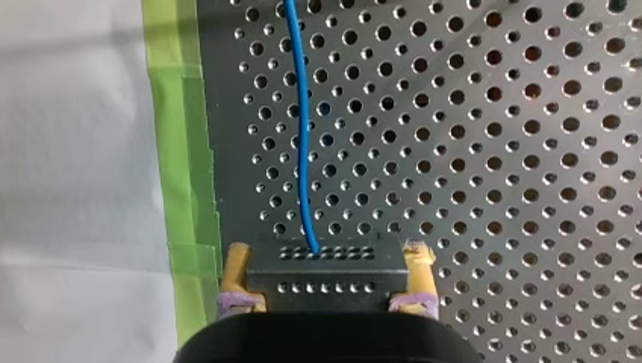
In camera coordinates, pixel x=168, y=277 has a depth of 353 millimeters.
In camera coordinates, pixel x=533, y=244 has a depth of 276 millimeters.
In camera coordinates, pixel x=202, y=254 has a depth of 338 millimeters.
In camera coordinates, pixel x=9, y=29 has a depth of 334 millimeters.
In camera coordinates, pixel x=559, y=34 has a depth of 245 millimeters.
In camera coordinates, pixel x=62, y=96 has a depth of 339 millimeters.
